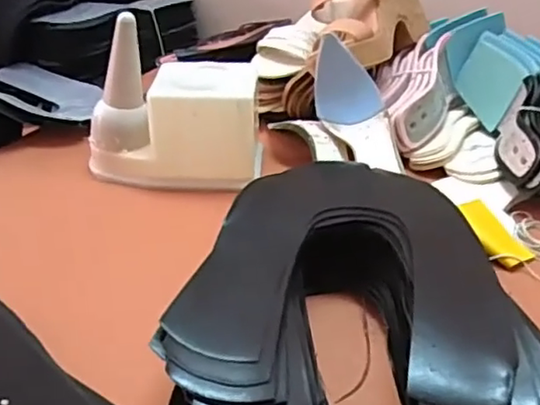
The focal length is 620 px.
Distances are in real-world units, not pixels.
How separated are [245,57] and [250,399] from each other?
532mm

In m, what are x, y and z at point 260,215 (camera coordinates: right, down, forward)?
(-0.009, 0.011, 0.524)

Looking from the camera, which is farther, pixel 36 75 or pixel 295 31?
pixel 36 75

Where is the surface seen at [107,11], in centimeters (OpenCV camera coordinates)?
(-26.1, -30.6, 99.1)

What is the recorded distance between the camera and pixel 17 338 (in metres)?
0.463

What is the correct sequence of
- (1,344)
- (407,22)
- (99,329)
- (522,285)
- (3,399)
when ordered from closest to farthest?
1. (3,399)
2. (1,344)
3. (522,285)
4. (99,329)
5. (407,22)

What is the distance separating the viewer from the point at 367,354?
48.3 cm

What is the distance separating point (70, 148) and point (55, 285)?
7.91 inches

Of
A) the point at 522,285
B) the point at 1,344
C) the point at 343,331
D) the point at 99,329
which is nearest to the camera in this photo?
the point at 1,344

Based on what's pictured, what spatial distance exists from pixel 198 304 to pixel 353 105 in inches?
14.13

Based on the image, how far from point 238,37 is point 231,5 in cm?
24.8

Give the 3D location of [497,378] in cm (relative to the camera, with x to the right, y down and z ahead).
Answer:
(13.7, 10.6, 38.1)

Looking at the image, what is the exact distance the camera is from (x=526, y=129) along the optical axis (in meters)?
0.654

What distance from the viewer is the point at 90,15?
3.187 ft

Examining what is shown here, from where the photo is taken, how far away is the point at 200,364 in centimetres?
38.3

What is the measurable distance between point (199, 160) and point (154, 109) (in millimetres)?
69

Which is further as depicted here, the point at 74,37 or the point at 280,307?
the point at 74,37

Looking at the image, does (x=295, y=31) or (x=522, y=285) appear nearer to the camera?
(x=522, y=285)

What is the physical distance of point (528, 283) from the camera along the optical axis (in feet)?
1.857

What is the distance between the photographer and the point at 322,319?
51.6 centimetres

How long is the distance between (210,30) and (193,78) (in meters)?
0.520

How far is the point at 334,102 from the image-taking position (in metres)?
0.704

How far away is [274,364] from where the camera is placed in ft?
1.271
